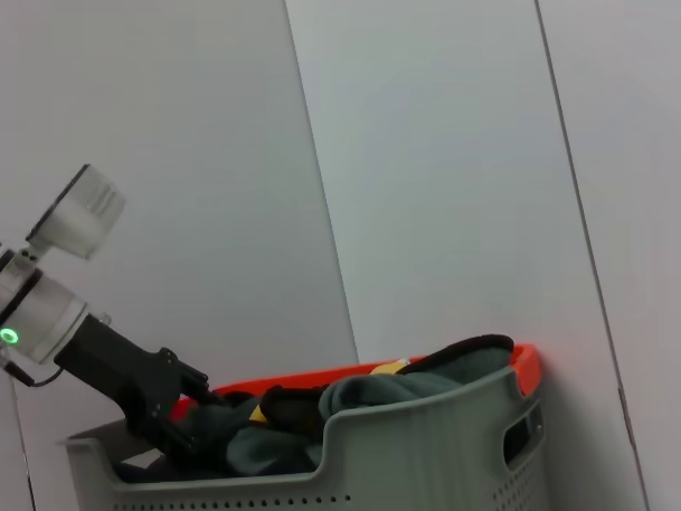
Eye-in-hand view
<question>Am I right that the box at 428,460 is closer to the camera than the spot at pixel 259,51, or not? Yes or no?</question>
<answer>Yes.</answer>
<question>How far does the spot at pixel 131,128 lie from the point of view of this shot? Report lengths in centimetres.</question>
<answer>72.3 centimetres.</answer>
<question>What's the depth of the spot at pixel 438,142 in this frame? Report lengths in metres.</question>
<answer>0.658 metres.</answer>
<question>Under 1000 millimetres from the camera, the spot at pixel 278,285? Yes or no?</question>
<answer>Yes.</answer>
